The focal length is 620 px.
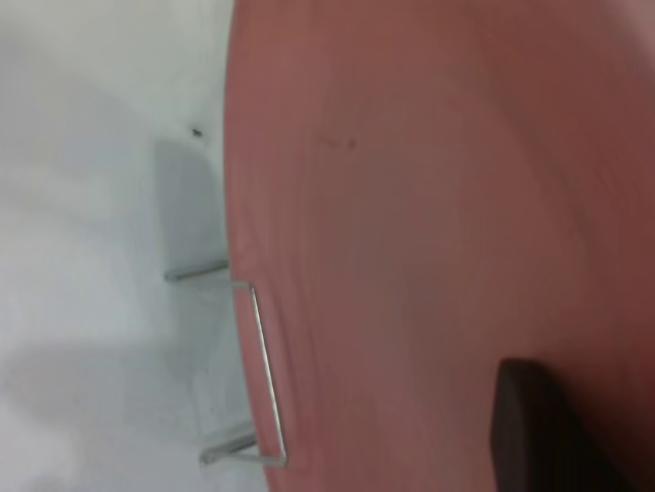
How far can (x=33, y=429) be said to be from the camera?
264 millimetres

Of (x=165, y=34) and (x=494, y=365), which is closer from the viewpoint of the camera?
(x=494, y=365)

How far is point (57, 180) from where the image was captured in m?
0.28

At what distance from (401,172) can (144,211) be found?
0.16 meters

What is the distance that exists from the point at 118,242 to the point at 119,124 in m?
0.06

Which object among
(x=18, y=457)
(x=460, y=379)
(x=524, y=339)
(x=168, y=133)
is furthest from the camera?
(x=168, y=133)

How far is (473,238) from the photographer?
156mm

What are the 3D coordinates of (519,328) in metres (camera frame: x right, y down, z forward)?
(0.046, 0.018, 0.144)

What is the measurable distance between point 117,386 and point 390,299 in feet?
0.48

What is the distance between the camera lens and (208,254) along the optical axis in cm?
30.8

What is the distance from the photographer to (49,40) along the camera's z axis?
0.29m

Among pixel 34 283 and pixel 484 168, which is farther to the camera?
pixel 34 283

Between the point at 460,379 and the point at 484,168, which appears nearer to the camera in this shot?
the point at 484,168

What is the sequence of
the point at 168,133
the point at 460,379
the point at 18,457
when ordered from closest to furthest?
the point at 460,379 < the point at 18,457 < the point at 168,133

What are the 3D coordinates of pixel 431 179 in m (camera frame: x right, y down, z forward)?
(0.030, -0.019, 0.169)

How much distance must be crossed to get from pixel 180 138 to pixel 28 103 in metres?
0.07

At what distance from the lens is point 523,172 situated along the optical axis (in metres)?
0.14

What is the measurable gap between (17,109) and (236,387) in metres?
0.16

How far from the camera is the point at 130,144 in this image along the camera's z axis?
30.1 centimetres

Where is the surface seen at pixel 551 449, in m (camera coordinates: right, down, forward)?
(0.034, 0.029, 0.092)

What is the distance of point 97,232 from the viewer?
288 mm

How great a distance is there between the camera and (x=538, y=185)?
0.439 feet

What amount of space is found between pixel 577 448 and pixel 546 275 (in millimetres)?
50
